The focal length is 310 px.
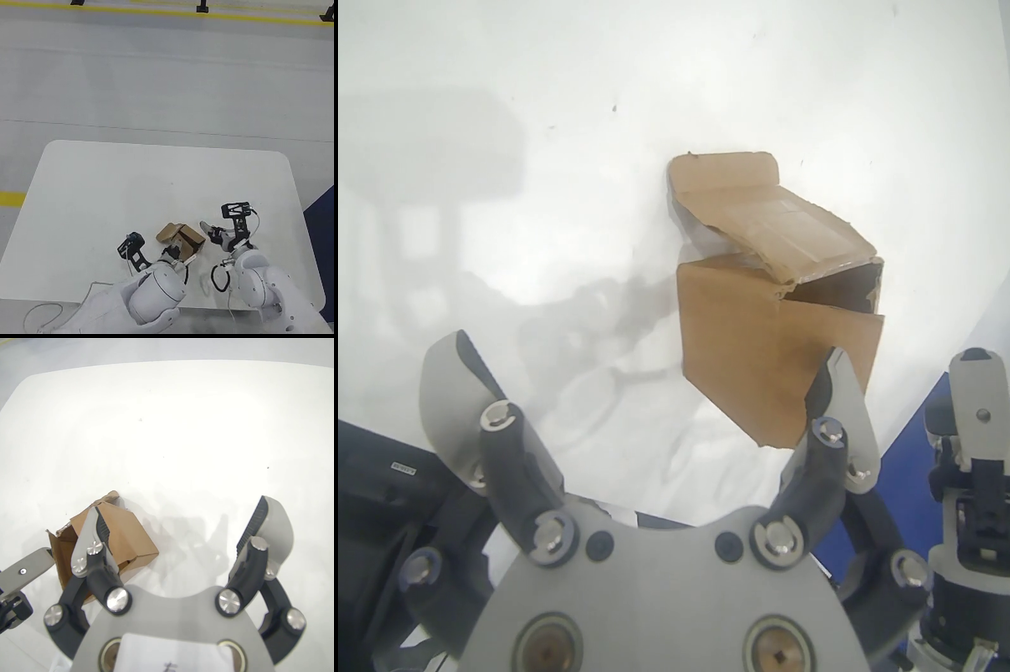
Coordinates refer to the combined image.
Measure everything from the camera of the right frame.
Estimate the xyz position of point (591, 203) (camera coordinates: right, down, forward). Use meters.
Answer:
(-0.042, -0.066, 0.151)

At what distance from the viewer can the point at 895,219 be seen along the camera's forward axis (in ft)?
0.900

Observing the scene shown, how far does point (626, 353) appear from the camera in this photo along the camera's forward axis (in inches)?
7.52

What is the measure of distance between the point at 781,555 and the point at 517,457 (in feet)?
0.210

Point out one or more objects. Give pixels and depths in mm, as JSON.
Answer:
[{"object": "carton", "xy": [776, 305], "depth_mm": 124}]

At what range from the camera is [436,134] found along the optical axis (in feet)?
0.374

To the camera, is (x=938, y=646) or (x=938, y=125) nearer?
(x=938, y=646)

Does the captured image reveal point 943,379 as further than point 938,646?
Yes

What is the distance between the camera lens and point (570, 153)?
0.456 ft

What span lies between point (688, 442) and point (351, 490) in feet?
1.900

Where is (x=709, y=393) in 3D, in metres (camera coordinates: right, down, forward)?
(0.022, 0.035, 0.189)

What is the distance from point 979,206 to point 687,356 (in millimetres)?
427

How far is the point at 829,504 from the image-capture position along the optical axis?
7.0 cm

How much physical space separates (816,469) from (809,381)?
0.196 feet

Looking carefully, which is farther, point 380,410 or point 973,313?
point 973,313

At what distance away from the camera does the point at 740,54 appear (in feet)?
0.521

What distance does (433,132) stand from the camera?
11.3 cm

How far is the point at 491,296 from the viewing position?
0.474ft
